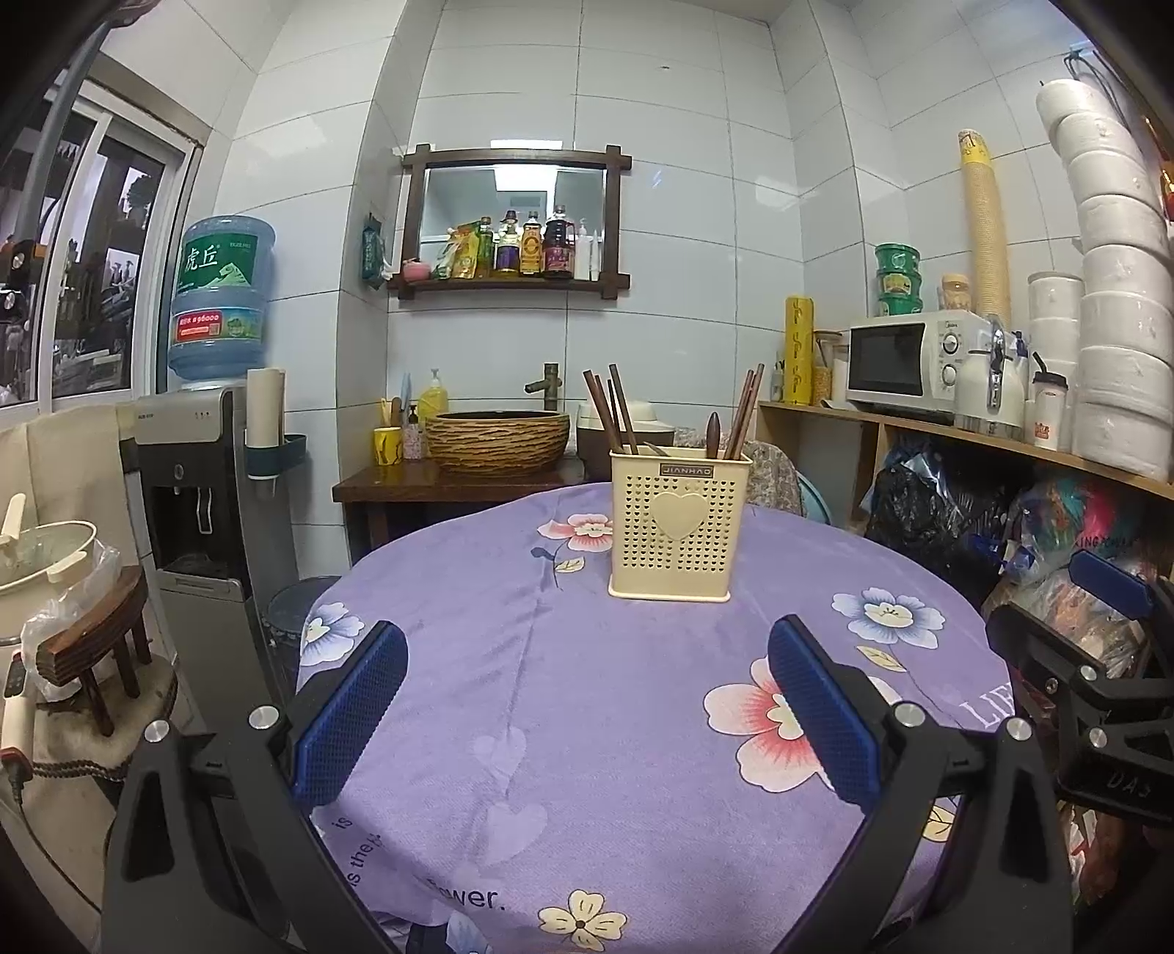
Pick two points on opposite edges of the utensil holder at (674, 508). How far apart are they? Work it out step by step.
True size ~ 13.0 cm
Opposite edges: (613, 521), (740, 526)
Apparent size = sqrt((740 - 613)**2 + (526 - 521)**2) = 127 px
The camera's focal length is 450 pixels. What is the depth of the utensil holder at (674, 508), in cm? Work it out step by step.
Distance = focal length * true size / apparent size = 450 * 13.0 / 127 = 46.1 cm
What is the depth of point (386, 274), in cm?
104.3
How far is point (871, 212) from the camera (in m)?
1.04
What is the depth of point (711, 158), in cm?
128.7
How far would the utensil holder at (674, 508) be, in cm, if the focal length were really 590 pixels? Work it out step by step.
Distance = focal length * true size / apparent size = 590 * 13.0 / 127 = 60.4 cm
